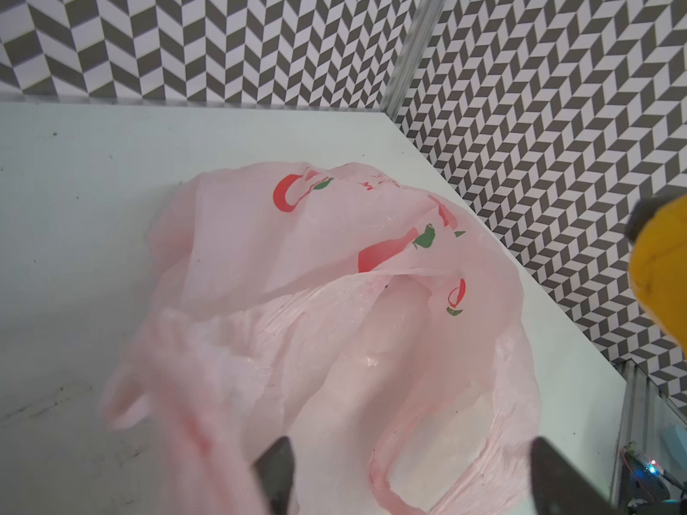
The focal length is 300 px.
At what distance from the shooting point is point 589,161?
0.442m

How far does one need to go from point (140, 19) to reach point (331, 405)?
0.427 metres

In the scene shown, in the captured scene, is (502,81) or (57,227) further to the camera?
(502,81)

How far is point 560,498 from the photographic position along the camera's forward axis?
0.061 m

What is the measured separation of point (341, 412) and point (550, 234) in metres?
0.508

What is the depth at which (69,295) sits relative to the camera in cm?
26.3

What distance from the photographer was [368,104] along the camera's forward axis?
0.663 meters

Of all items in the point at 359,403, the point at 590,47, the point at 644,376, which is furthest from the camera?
the point at 644,376

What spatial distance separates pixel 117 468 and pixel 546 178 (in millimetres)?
645

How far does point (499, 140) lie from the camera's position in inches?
21.40

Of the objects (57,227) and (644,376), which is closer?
(57,227)

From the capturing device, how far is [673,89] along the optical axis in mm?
350

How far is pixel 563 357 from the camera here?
0.410 m

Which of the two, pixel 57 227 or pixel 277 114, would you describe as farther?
pixel 277 114

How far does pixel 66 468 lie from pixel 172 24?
41.3cm

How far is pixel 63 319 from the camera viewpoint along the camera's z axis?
0.252m

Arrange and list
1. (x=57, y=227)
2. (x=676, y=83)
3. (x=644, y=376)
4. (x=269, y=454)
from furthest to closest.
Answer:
(x=644, y=376), (x=676, y=83), (x=57, y=227), (x=269, y=454)

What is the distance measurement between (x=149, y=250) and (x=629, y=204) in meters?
0.649

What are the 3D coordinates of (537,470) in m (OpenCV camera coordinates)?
(0.055, 0.057, 0.071)

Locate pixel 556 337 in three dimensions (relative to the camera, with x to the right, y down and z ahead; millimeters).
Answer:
(354, 124, 430)

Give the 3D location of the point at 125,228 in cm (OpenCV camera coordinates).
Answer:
(-18.7, -2.2, 30.9)

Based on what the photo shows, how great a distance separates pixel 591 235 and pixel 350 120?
0.485m

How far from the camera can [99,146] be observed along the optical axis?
355 millimetres
